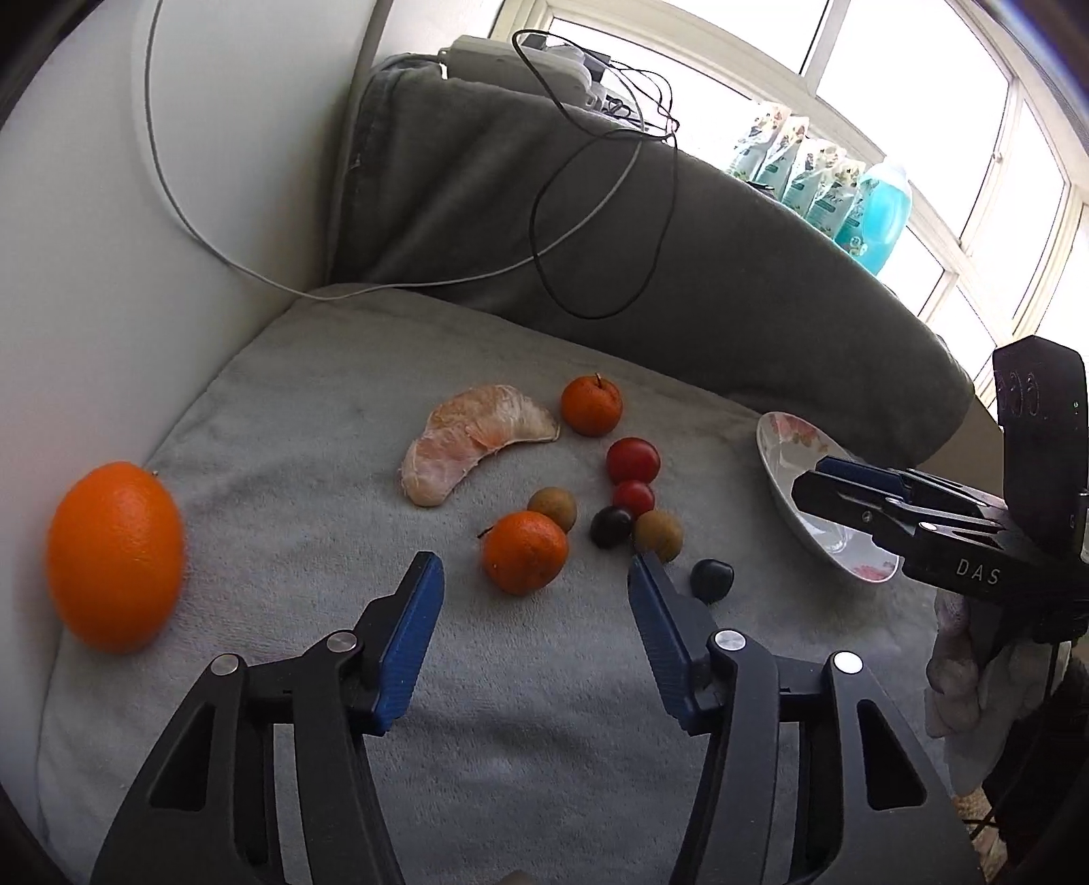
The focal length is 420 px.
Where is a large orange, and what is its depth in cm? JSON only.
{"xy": [523, 551], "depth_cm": 16.6}
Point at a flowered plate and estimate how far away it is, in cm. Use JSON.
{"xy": [791, 446], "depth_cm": 33.0}
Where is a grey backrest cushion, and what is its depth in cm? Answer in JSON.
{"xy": [754, 308], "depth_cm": 33.7}
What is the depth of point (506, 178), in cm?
27.3
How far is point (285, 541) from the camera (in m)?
0.157
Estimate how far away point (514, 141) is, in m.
0.252
